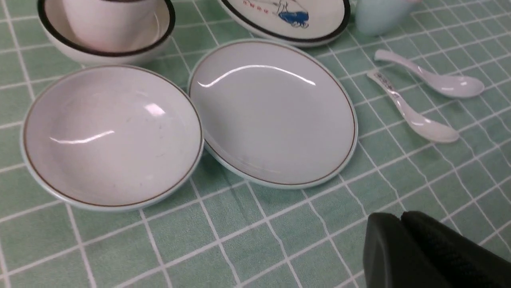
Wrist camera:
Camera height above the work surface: 0.294 metres.
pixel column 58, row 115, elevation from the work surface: 0.023 metres.
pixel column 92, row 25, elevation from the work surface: 0.062 metres.
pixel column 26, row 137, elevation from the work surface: 0.041 metres.
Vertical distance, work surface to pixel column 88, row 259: 0.000 metres.
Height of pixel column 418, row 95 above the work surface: 0.000 metres.
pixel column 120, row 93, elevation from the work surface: 0.025 metres.
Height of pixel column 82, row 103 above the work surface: 0.022 metres.
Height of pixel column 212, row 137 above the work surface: 0.017 metres.
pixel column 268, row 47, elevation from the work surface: 0.019 metres.
